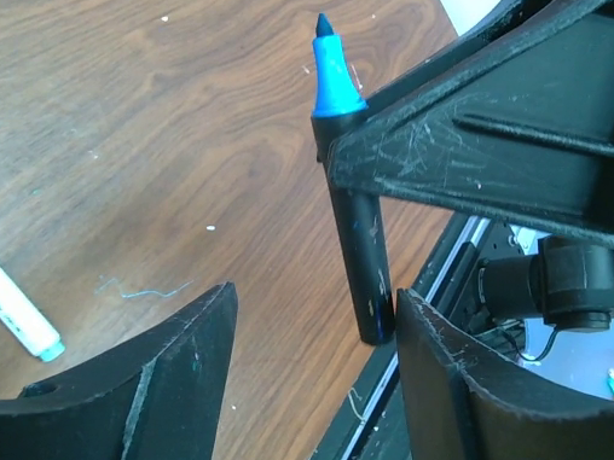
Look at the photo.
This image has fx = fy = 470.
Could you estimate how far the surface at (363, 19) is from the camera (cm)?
44.7 centimetres.
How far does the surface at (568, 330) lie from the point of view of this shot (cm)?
39.3 centimetres.
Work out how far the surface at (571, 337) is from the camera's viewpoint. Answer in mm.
604 millimetres.
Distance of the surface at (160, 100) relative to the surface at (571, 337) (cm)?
58.4 centimetres.
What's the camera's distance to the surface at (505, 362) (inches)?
3.4 inches.
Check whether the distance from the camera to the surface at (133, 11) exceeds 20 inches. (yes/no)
No.
